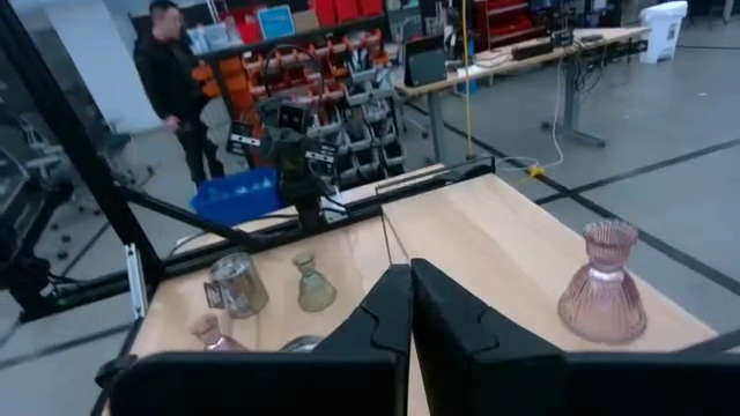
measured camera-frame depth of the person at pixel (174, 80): 2.611 m.
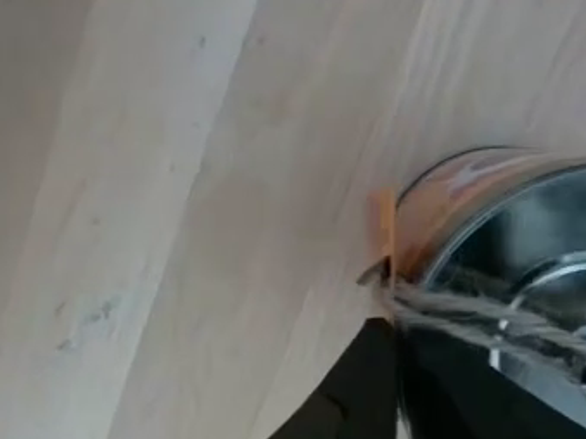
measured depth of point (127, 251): 0.178 m.
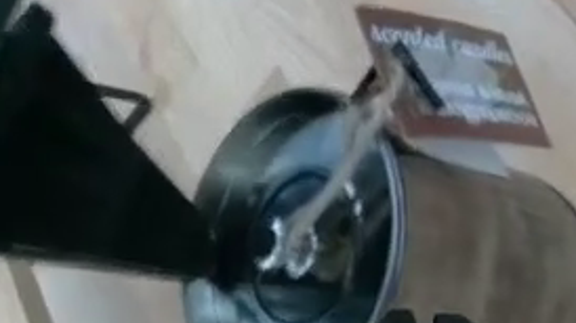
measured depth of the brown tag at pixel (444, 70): 0.154 m.
